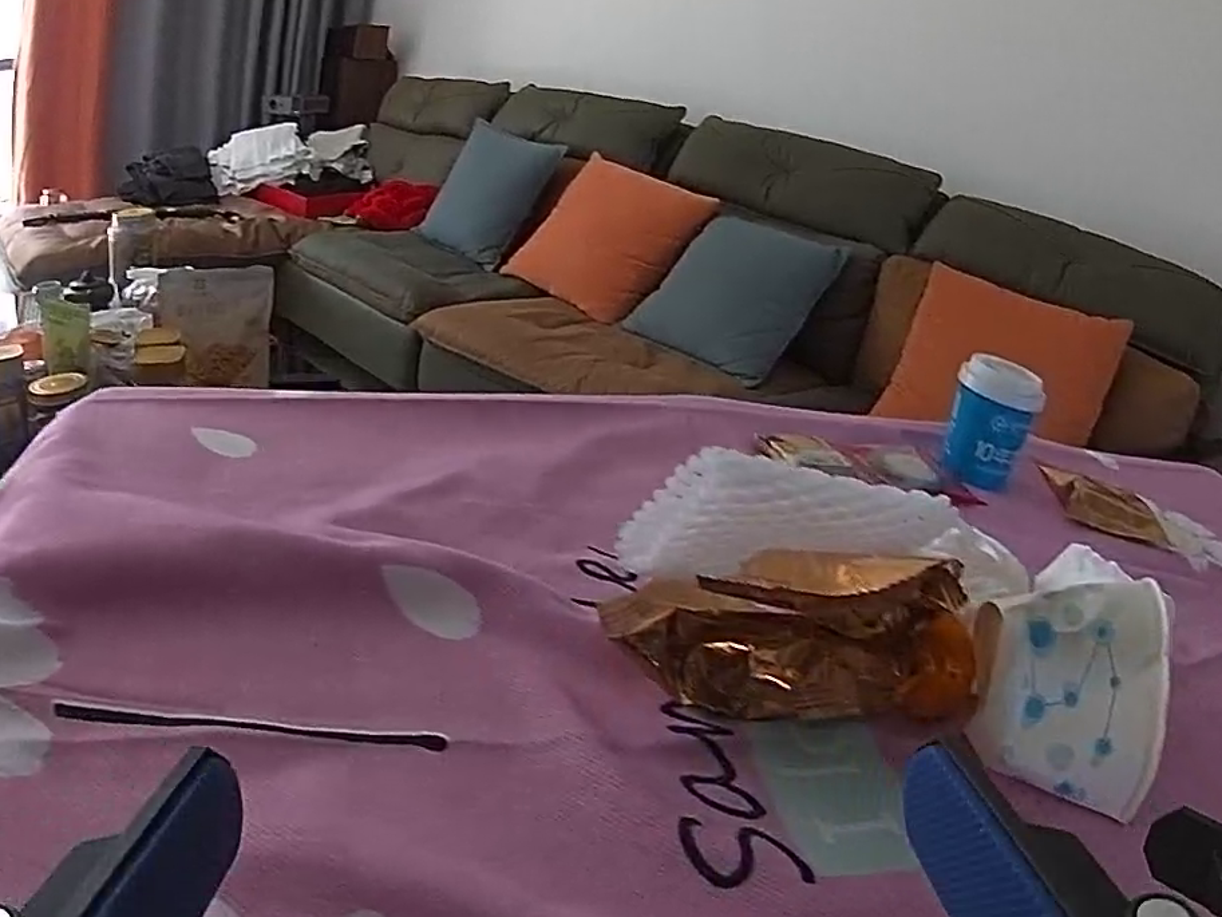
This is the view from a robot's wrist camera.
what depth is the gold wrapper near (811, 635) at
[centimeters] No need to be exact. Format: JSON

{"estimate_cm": 24}

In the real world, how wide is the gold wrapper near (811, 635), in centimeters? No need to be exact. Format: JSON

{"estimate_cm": 5}

